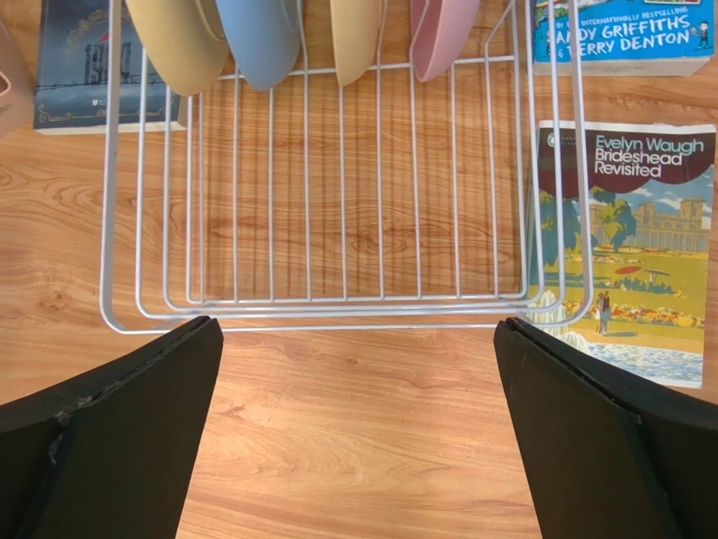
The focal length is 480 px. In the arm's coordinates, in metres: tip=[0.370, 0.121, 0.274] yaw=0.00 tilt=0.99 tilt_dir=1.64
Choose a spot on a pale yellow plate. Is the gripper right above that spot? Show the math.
Pale yellow plate: pixel (349, 43)
Going straight down, the gripper lands at: (387, 321)
Offset right in the image ≈ -0.016 m
Offset up in the image ≈ 0.168 m
Image right, in the arm's axes = (cos(yaw), sin(yaw)) = (cos(0.00), sin(0.00)) = (1.000, 0.000)
Image up, in the arm's axes = (-sin(yaw), cos(yaw)) = (0.000, 1.000)
Move = offset right * image right + offset up * image up = -0.016 * (1.000, 0.000) + 0.168 * (0.000, 1.000) = (-0.016, 0.168) m
Goal = tip + move = (0.370, 0.121) + (-0.016, 0.168) = (0.354, 0.289) m
Distance to move = sqrt((-0.016)^2 + 0.168^2) = 0.169 m
Lined up (within 0.02 m)? 0.169 >= 0.02, so no
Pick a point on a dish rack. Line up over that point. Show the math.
Dish rack: pixel (329, 212)
Going straight down, the gripper lands at: (387, 321)
Offset right in the image ≈ -0.049 m
Offset up in the image ≈ 0.094 m
Image right, in the arm's axes = (cos(yaw), sin(yaw)) = (cos(0.00), sin(0.00)) = (1.000, 0.000)
Image up, in the arm's axes = (-sin(yaw), cos(yaw)) = (0.000, 1.000)
Move = offset right * image right + offset up * image up = -0.049 * (1.000, 0.000) + 0.094 * (0.000, 1.000) = (-0.049, 0.094) m
Goal = tip + move = (0.370, 0.121) + (-0.049, 0.094) = (0.321, 0.215) m
Distance to move = sqrt((-0.049)^2 + 0.094^2) = 0.106 m
Lined up before the move (within 0.02 m)? 0.106 >= 0.02, so no
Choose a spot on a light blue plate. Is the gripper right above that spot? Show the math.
Light blue plate: pixel (262, 46)
Going straight down, the gripper lands at: (387, 321)
Offset right in the image ≈ -0.070 m
Offset up in the image ≈ 0.171 m
Image right, in the arm's axes = (cos(yaw), sin(yaw)) = (cos(0.00), sin(0.00)) = (1.000, 0.000)
Image up, in the arm's axes = (-sin(yaw), cos(yaw)) = (0.000, 1.000)
Move = offset right * image right + offset up * image up = -0.070 * (1.000, 0.000) + 0.171 * (0.000, 1.000) = (-0.070, 0.171) m
Goal = tip + move = (0.370, 0.121) + (-0.070, 0.171) = (0.300, 0.292) m
Distance to move = sqrt((-0.070)^2 + 0.171^2) = 0.185 m
Lined up (within 0.02 m)? 0.185 >= 0.02, so no
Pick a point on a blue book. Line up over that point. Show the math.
Blue book: pixel (645, 36)
Going straight down, the gripper lands at: (387, 321)
Offset right in the image ≈ 0.205 m
Offset up in the image ≈ 0.221 m
Image right, in the arm's axes = (cos(yaw), sin(yaw)) = (cos(0.00), sin(0.00)) = (1.000, 0.000)
Image up, in the arm's axes = (-sin(yaw), cos(yaw)) = (0.000, 1.000)
Move = offset right * image right + offset up * image up = 0.205 * (1.000, 0.000) + 0.221 * (0.000, 1.000) = (0.205, 0.221) m
Goal = tip + move = (0.370, 0.121) + (0.205, 0.221) = (0.575, 0.342) m
Distance to move = sqrt(0.205^2 + 0.221^2) = 0.301 m
Lined up before the move (within 0.02 m)? 0.301 >= 0.02, so no
